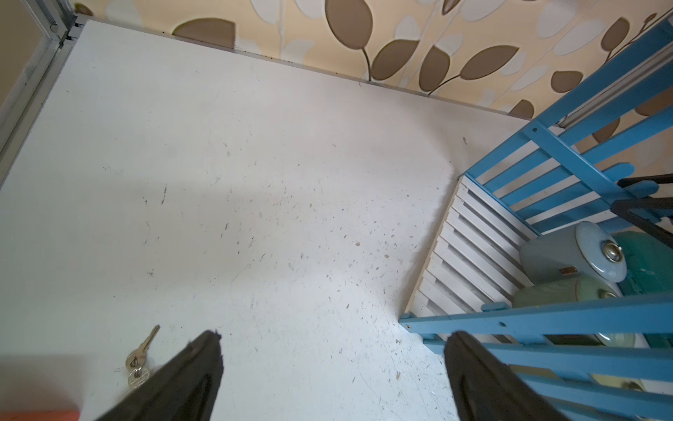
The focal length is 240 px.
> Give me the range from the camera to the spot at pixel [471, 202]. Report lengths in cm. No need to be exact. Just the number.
41
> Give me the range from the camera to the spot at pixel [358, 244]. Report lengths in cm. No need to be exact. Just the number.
32
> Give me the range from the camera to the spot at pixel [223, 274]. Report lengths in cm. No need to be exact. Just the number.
26
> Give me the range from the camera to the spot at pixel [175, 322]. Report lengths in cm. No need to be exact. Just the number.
22
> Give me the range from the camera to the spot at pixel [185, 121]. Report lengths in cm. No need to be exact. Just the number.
32
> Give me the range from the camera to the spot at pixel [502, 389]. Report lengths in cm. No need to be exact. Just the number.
7
